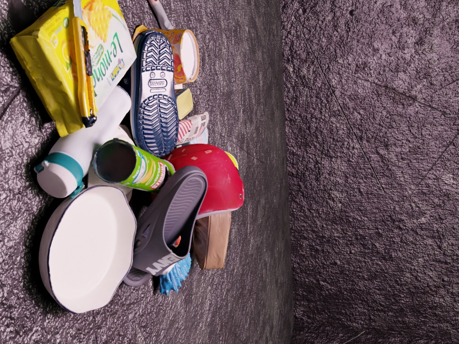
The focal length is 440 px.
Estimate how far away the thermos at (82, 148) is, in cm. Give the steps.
Opposite edges: (127, 92), (44, 190)
Real span parallel to the image plane ~ 20.6 cm
Apparent span = sqrt((127 - 44)**2 + (190 - 92)**2) = 128 px
Depth = focal length * real span / apparent span = 440 * 20.6 / 128 = 70.8 cm
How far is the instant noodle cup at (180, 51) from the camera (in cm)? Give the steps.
Opposite edges: (140, 25), (194, 80)
Real span parallel to the image plane ~ 16.6 cm
Apparent span = sqrt((194 - 140)**2 + (80 - 25)**2) = 77 px
Depth = focal length * real span / apparent span = 440 * 16.6 / 77 = 94.9 cm
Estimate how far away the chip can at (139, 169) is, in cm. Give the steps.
Opposite edges: (95, 152), (164, 183)
Real span parallel to the image plane ~ 13.1 cm
Apparent span = sqrt((164 - 95)**2 + (183 - 152)**2) = 76 px
Depth = focal length * real span / apparent span = 440 * 13.1 / 76 = 75.8 cm
